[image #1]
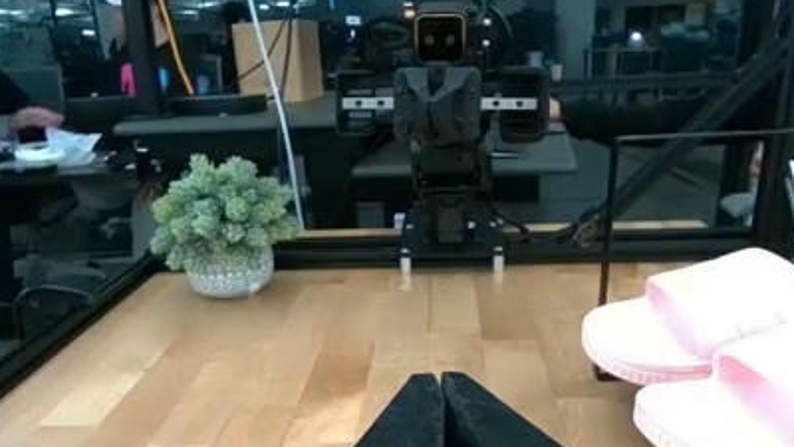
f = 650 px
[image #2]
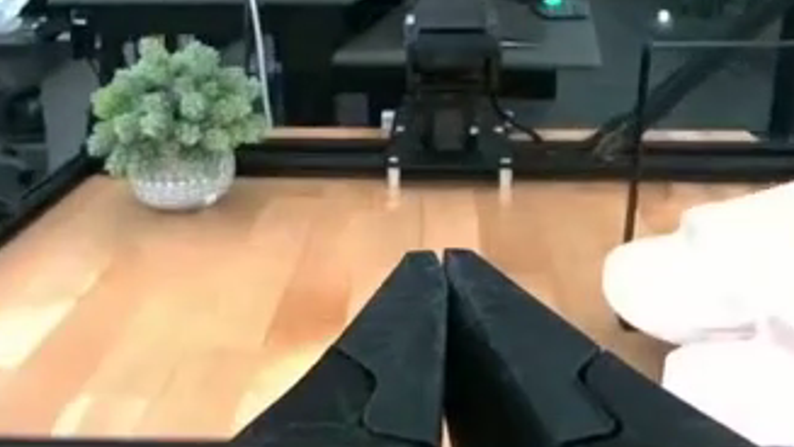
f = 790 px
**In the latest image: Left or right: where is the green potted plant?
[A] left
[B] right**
[A] left

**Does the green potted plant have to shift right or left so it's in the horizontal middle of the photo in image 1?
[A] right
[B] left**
[A] right

